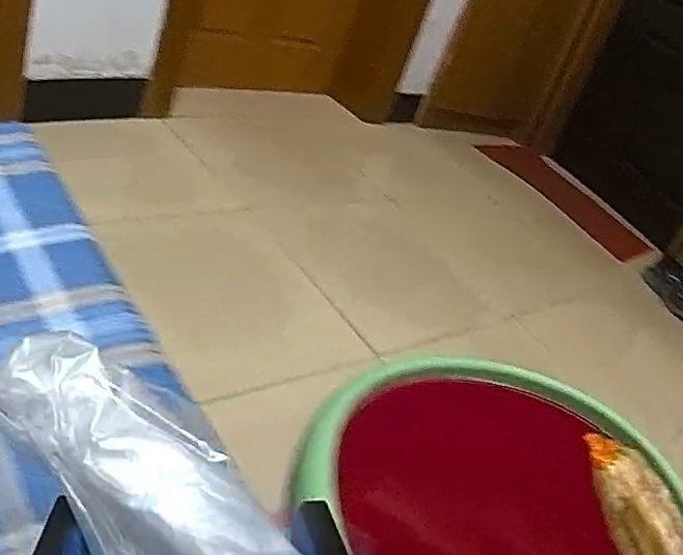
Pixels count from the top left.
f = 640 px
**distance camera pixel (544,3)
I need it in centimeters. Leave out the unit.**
240.1

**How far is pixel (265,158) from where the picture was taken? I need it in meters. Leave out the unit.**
1.750

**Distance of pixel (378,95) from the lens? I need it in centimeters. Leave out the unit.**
226.3

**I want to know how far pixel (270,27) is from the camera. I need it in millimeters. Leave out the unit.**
2021

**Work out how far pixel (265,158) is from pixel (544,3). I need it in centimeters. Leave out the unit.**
150.3

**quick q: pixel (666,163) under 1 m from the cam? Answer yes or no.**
No

